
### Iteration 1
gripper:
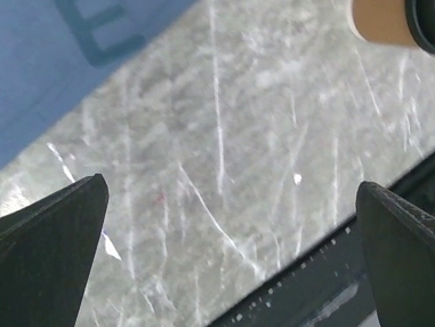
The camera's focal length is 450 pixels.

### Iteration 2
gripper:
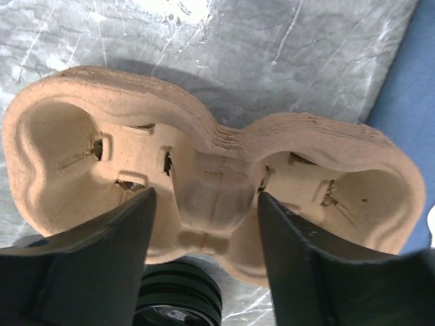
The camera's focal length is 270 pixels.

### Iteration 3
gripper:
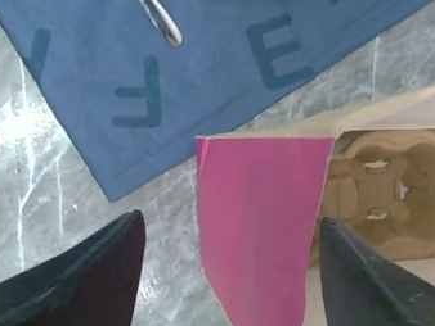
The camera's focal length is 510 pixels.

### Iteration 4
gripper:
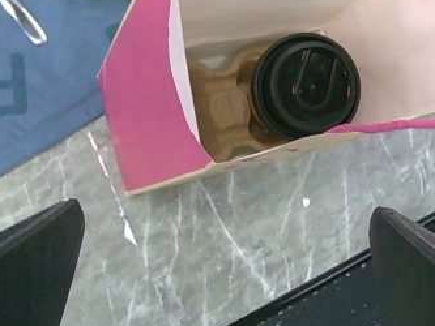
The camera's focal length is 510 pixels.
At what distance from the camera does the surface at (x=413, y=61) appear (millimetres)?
378 mm
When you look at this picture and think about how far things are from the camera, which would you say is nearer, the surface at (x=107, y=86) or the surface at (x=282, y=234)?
the surface at (x=107, y=86)
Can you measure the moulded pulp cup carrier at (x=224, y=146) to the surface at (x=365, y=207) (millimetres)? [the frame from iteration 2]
93 mm
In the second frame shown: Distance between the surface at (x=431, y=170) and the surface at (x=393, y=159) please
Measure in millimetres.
101 mm
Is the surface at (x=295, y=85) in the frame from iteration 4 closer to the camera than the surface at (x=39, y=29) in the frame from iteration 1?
no
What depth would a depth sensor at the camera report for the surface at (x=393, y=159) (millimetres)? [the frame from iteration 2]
123 mm
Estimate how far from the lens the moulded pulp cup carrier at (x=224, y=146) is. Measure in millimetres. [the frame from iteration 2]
128 mm
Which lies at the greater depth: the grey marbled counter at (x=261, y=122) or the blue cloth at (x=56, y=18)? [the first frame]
the grey marbled counter
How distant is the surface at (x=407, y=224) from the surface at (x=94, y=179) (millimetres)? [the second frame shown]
189 mm
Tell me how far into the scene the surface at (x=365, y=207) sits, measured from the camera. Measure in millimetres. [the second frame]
154 mm
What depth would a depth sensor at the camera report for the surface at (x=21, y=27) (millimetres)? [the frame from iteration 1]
294 mm
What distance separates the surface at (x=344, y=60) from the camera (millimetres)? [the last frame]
396 mm
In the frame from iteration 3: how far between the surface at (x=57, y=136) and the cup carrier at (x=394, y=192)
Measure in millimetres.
280 mm
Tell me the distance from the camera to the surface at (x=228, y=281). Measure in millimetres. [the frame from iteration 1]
412 mm
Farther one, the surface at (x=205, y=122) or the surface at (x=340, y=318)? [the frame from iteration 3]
the surface at (x=205, y=122)
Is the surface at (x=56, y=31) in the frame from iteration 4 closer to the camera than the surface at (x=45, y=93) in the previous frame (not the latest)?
no
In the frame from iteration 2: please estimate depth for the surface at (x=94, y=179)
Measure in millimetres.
178 mm
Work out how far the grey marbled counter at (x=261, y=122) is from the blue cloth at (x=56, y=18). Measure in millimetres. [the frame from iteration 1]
183 mm
